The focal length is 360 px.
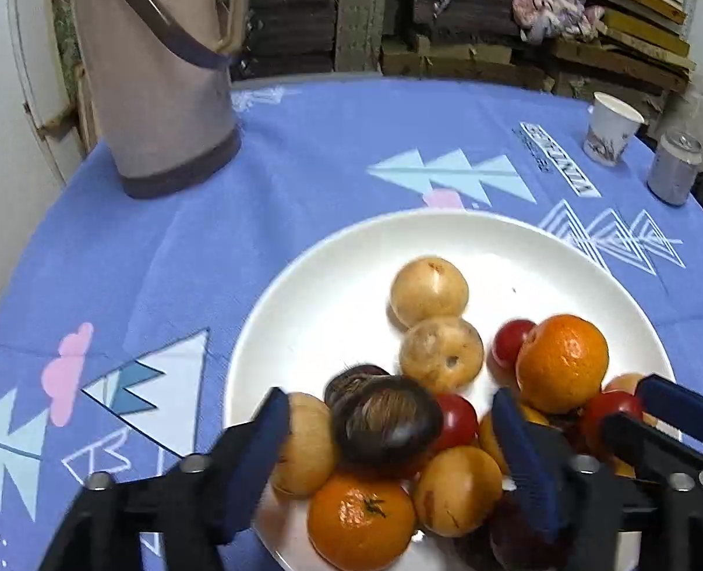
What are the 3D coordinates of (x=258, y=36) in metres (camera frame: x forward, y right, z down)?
(1.024, -0.356, -0.885)

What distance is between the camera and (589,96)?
1019mm

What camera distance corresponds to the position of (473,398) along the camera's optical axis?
7.33 inches

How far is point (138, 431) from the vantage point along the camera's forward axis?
18.4 centimetres

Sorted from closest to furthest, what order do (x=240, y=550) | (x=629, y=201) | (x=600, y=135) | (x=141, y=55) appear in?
(x=240, y=550), (x=141, y=55), (x=629, y=201), (x=600, y=135)

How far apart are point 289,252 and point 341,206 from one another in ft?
0.22

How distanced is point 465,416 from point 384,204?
20.4cm

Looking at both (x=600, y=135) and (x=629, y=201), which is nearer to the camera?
(x=629, y=201)

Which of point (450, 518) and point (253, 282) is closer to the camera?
point (450, 518)

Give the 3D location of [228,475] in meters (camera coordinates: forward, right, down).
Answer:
(0.071, -0.030, 0.043)

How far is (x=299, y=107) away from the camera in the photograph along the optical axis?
0.44 m

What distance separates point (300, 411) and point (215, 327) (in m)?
0.12

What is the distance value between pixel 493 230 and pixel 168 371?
24.3cm

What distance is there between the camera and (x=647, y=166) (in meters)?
0.38

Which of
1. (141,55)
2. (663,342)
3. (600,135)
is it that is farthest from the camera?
(600,135)

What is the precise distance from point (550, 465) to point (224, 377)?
18.9 cm

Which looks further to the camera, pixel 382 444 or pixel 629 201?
pixel 629 201

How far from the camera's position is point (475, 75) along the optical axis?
1.10 m

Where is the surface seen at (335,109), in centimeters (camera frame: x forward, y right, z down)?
(43.5, -2.6, -23.3)

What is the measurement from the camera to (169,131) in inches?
11.79

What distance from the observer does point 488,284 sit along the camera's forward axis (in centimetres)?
23.4

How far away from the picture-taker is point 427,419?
0.12m

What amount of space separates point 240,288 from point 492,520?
0.21 metres
